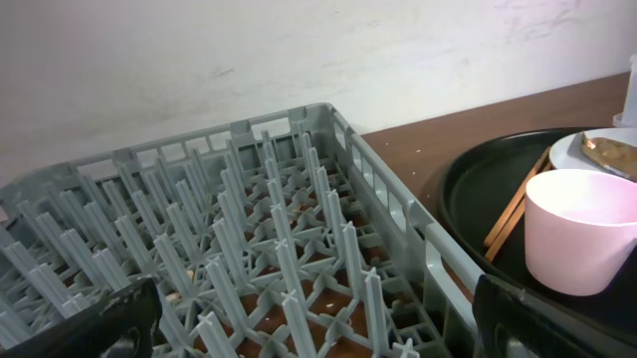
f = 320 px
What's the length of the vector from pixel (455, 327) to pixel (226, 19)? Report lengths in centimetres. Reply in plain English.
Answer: My estimate is 52.4cm.
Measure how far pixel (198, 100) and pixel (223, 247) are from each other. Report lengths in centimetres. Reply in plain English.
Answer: Just about 35.2cm.
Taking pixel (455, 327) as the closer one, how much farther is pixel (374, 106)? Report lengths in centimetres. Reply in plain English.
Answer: Pixel (374, 106) sits 40.3cm further back.
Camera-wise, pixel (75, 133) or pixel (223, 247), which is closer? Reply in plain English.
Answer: It's pixel (223, 247).
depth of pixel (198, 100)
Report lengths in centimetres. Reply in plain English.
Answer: About 56.2cm.
